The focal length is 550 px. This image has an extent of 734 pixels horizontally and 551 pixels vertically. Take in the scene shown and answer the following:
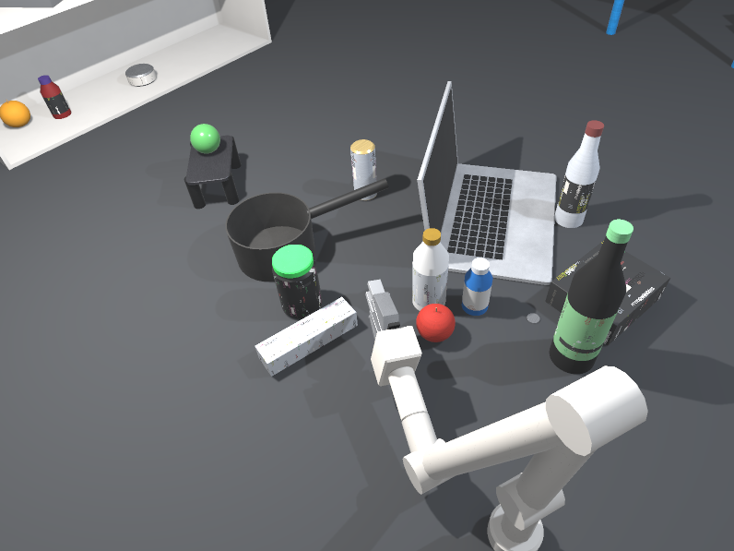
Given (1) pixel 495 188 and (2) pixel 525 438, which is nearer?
(2) pixel 525 438

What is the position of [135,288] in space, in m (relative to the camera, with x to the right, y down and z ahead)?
(-0.471, 0.026, 1.119)

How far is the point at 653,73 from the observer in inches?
62.28

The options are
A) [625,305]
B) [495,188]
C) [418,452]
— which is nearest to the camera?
[418,452]

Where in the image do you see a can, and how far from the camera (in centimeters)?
(363, 164), 118.9 centimeters

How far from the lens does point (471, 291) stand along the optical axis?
980mm

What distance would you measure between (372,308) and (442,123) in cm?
42.4

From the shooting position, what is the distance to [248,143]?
1452mm

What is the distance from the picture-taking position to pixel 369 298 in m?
0.936

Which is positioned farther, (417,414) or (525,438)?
(417,414)

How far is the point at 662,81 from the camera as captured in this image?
1549 mm

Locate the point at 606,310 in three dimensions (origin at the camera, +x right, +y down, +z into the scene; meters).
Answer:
(0.350, 0.051, 0.804)

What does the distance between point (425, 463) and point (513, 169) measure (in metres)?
0.816

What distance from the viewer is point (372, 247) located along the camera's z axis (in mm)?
1161

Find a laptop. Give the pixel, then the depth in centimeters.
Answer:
(487, 209), 120.5 centimeters

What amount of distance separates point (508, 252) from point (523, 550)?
0.573 metres

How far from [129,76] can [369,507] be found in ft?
4.769

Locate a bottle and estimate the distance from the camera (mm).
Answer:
(592, 304), 800 mm

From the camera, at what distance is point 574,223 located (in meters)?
1.160

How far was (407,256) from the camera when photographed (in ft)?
3.738
